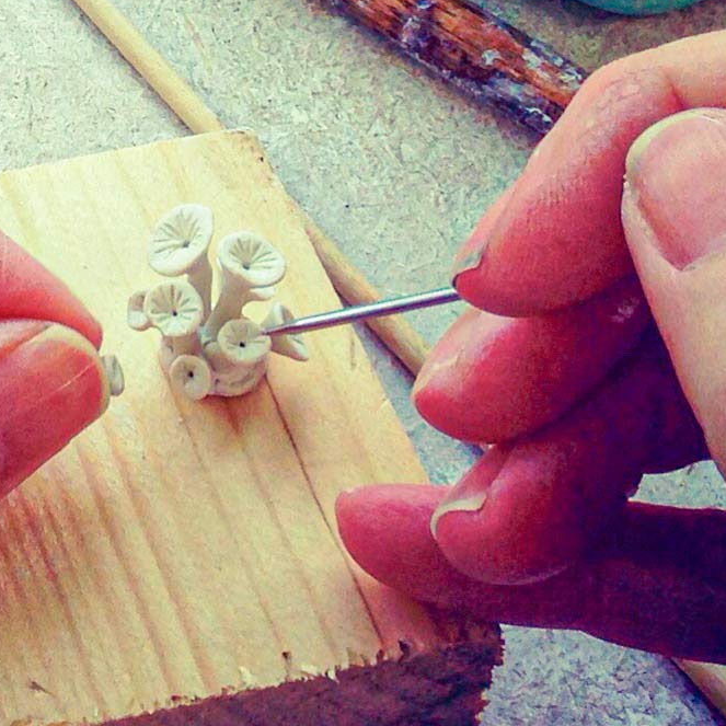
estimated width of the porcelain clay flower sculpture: 2 cm
